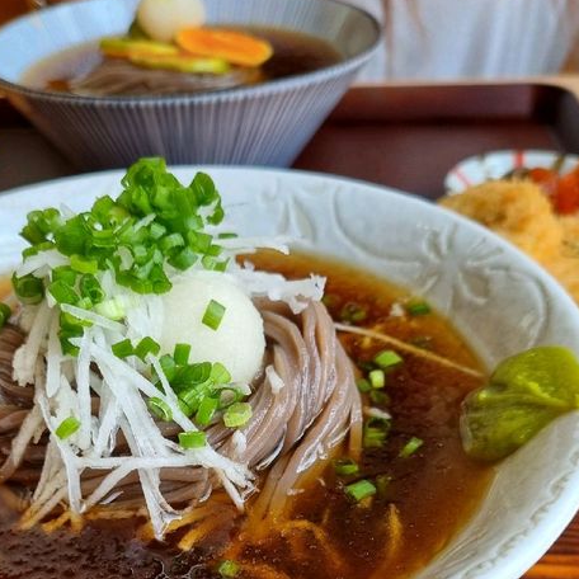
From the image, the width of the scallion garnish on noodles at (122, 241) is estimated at 0.067 meters.
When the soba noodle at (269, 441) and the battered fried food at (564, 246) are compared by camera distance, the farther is the battered fried food.
